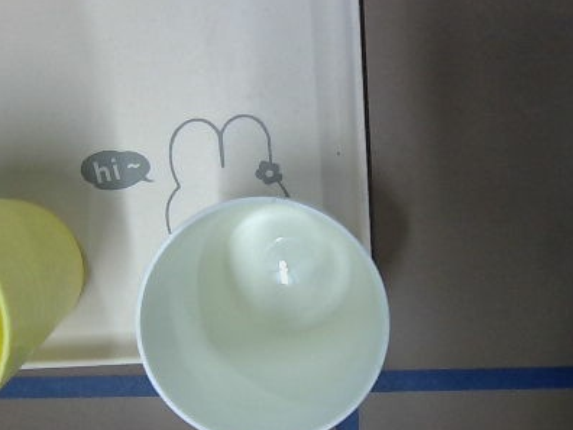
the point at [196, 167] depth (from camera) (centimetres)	28
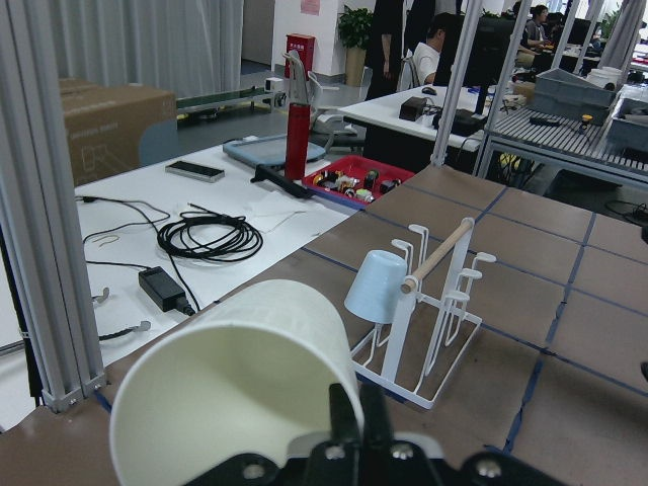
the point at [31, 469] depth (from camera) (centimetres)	48
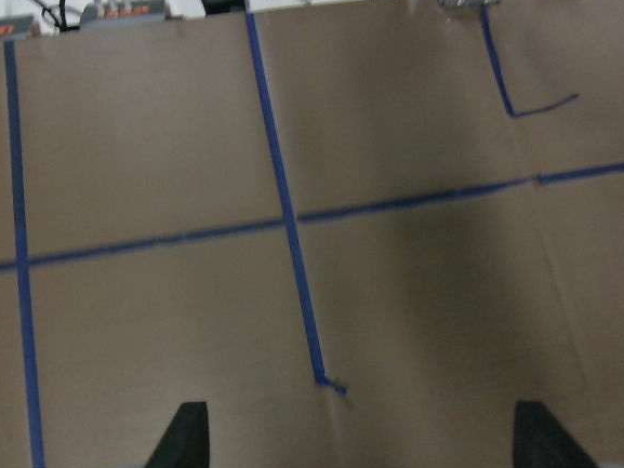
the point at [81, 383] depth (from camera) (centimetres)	43
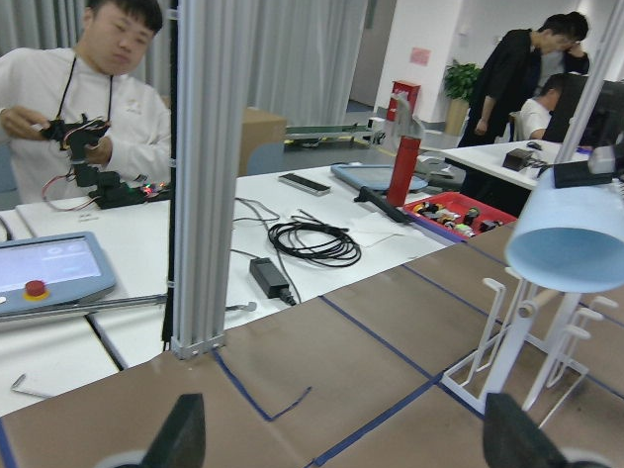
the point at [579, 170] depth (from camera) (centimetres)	41
